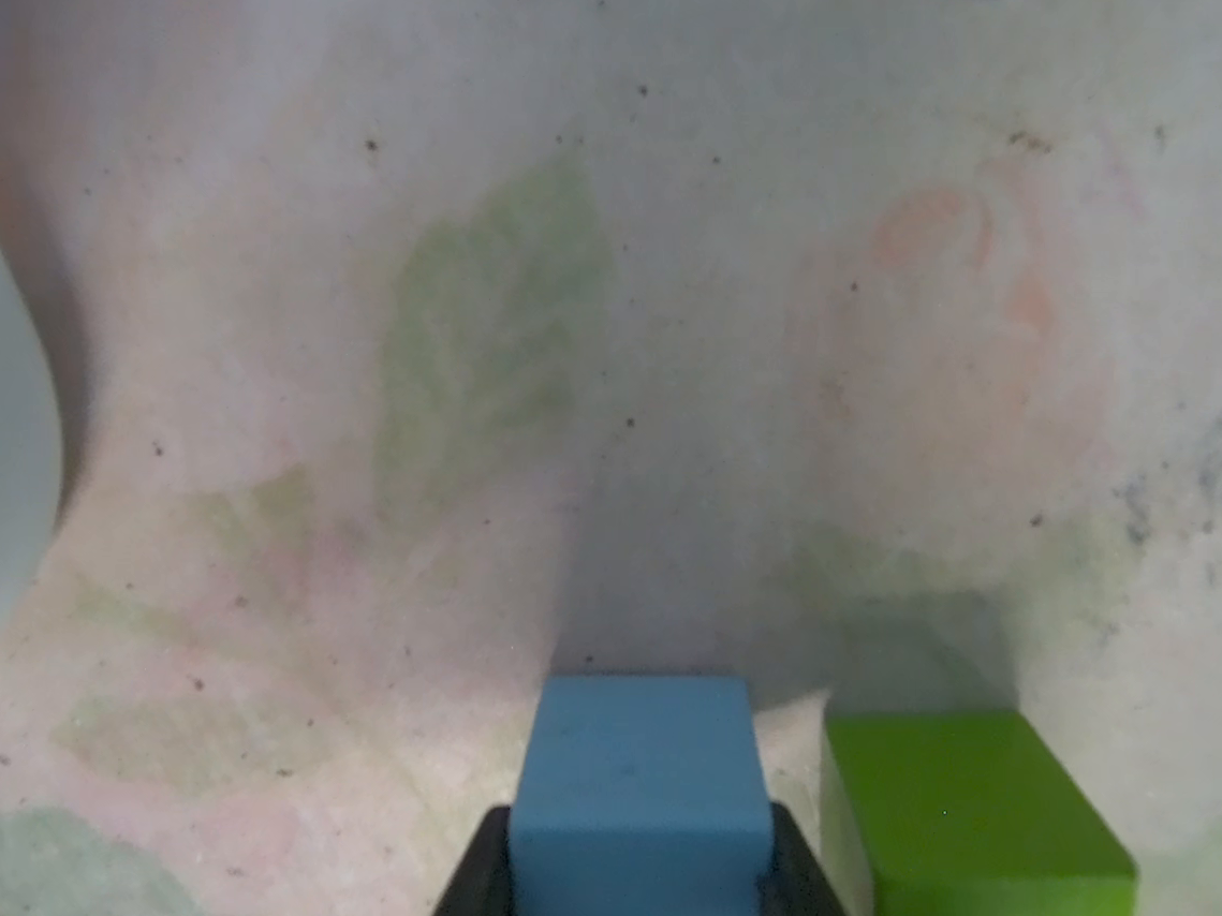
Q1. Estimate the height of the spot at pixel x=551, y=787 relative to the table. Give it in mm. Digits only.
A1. 25

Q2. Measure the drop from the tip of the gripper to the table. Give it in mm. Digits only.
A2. 18

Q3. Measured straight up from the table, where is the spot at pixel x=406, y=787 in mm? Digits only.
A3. 0

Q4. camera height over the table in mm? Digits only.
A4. 99

